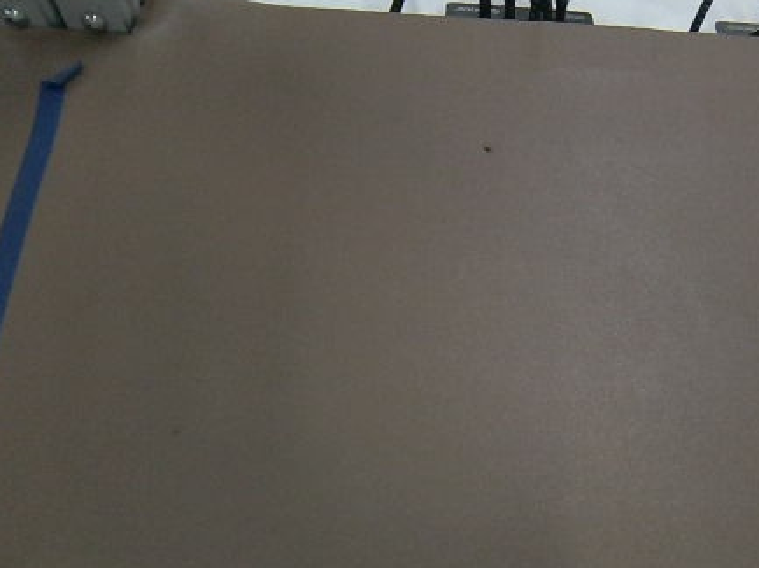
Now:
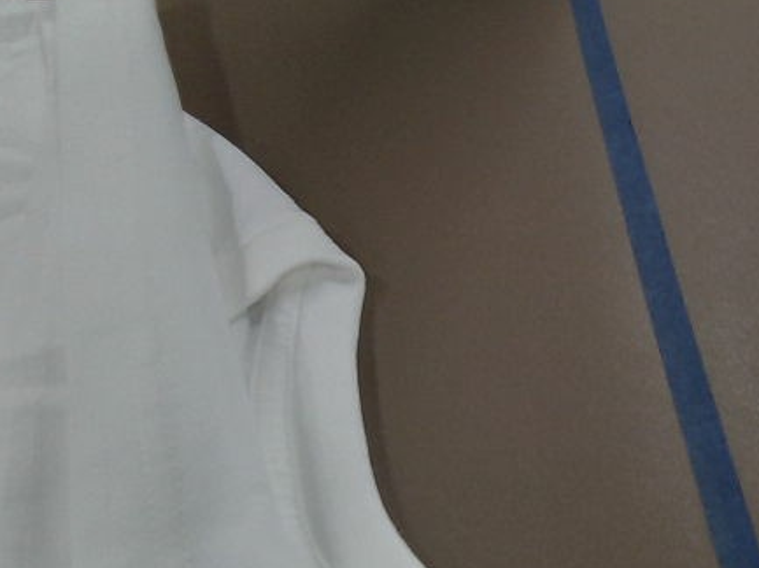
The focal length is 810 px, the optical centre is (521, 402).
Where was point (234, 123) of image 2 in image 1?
out of view
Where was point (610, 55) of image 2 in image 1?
[29, 220]
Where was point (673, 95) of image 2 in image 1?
[57, 273]
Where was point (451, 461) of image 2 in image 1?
out of view
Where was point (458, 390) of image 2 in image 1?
out of view
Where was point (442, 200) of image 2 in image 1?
out of view
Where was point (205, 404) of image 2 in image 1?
out of view
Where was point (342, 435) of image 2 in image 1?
out of view
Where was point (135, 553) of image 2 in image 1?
out of view
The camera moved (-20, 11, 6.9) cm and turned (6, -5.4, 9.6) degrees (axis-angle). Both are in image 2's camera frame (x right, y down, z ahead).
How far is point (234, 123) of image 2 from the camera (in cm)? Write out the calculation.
Same point in image 1: out of view, so can't triangulate
Depth by eye ≈ 26.7 cm
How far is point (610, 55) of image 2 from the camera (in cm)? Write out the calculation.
Same point in image 1: (29, 220)
Lens distortion: small
With the camera's turn undone = (29, 220) rotated by (-6, 5.4, -9.6) degrees = (118, 387)
Disparity in x = 118 - 610 = -492 px
Pixels from centre = 118 - 521 = -403 px
Depth = (focal length · move right - pixels from centre · move ahead) / disparity = (810 · (-20) - (-403) · 6.9) / (-492) = (-16200 - (-2780.7)) / (-492) = -13419.3 / (-492) = 27.3 cm
